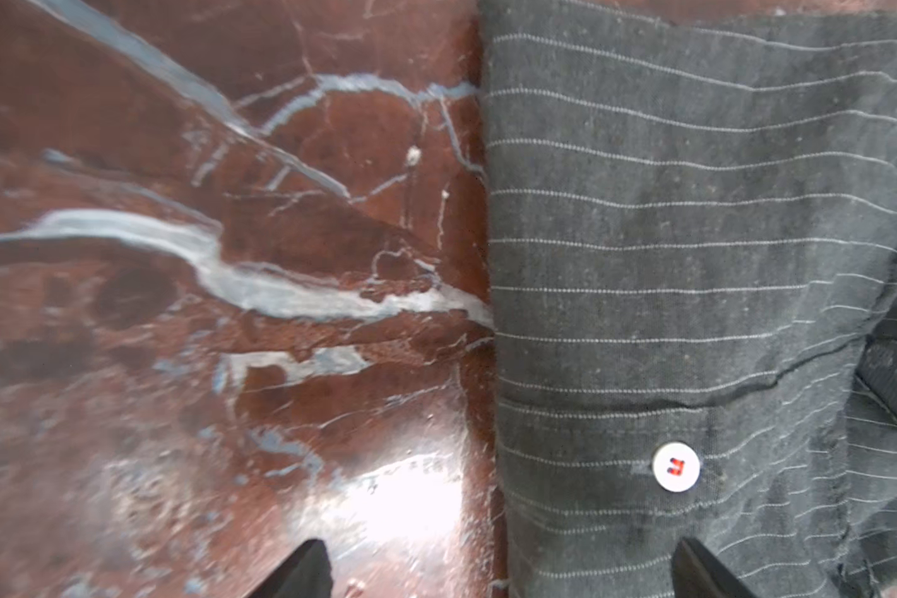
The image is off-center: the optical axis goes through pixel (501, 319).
Q1. In centimeters, what is the displacement from the camera's optical center to the white button? Use the axes x right, y down, z forward.
A1. (5.0, 3.9, 12.1)

